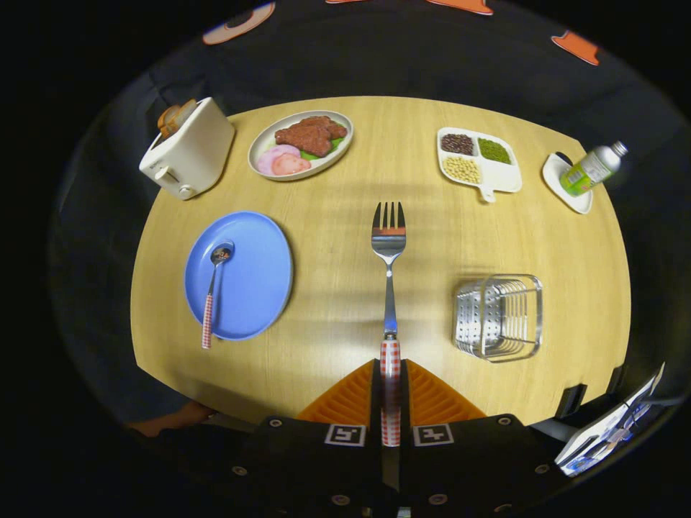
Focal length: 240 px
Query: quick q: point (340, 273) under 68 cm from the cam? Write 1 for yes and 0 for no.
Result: 1
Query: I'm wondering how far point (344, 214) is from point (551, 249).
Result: About 34.2 cm
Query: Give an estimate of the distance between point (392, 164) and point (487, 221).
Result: About 18.8 cm
